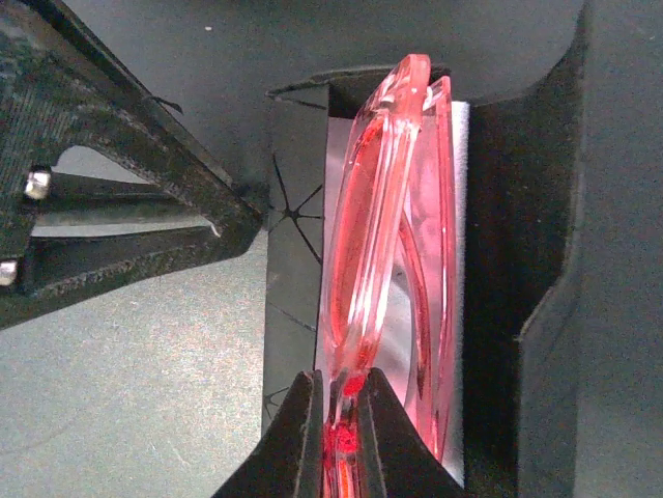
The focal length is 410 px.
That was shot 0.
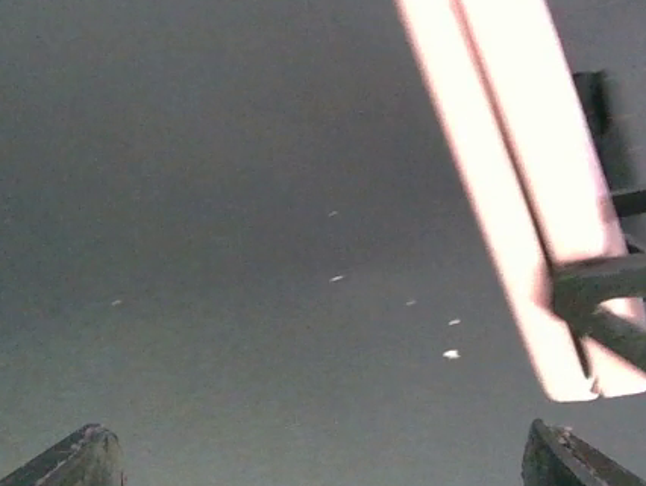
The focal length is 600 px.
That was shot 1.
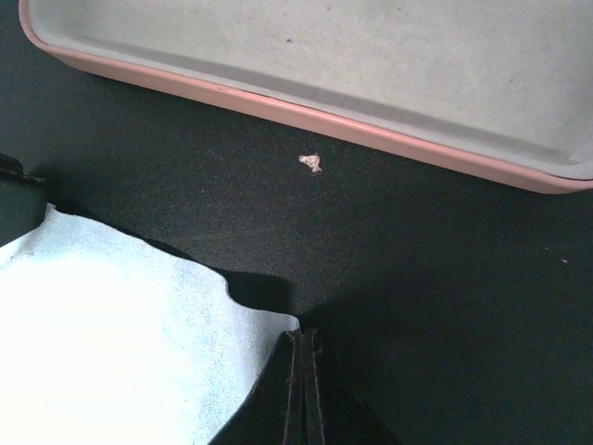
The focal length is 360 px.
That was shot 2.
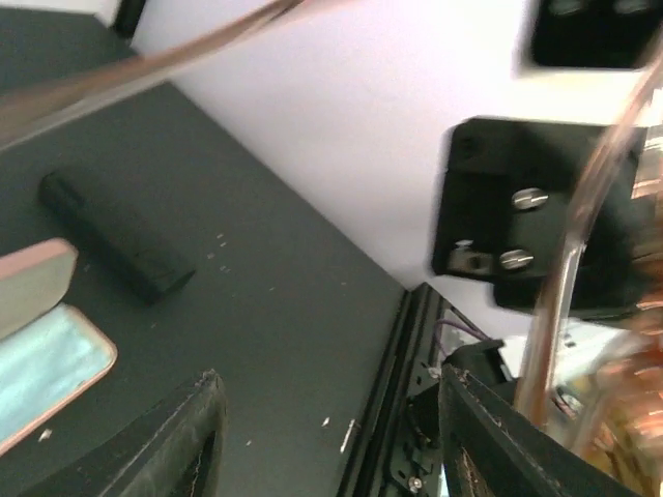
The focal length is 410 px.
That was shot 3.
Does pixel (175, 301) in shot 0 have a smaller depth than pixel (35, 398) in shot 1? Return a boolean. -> True
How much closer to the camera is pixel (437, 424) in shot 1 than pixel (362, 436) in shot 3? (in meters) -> 0.160
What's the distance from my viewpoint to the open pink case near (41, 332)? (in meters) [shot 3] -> 0.314
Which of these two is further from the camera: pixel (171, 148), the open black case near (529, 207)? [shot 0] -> open black case near (529, 207)
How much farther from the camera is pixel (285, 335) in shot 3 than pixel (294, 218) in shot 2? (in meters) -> 0.384
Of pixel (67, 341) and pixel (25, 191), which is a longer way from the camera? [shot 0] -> pixel (67, 341)
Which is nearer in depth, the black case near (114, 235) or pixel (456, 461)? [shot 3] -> pixel (456, 461)
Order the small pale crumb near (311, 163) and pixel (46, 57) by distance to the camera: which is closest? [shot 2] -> small pale crumb near (311, 163)
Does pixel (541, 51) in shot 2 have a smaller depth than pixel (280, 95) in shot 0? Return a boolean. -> True
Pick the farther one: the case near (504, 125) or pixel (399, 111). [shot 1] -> pixel (399, 111)
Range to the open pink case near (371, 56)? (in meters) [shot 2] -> 0.096
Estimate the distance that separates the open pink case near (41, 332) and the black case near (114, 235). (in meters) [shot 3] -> 0.108
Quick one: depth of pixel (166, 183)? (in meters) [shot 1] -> 0.248
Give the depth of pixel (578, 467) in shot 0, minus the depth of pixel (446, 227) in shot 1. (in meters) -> -0.222
